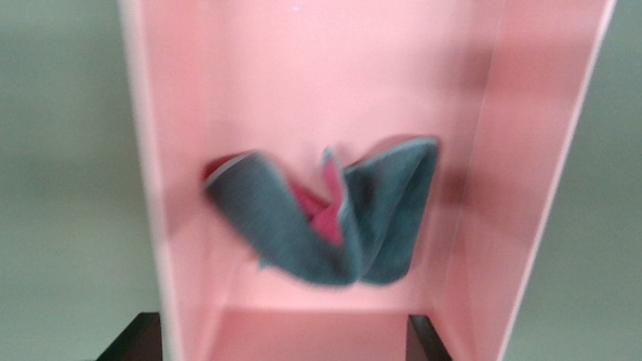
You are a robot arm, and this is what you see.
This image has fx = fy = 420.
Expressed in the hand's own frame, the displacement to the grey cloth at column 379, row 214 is 6 cm right, 0 cm up and 18 cm forward.
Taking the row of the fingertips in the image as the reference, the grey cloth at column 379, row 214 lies above it.
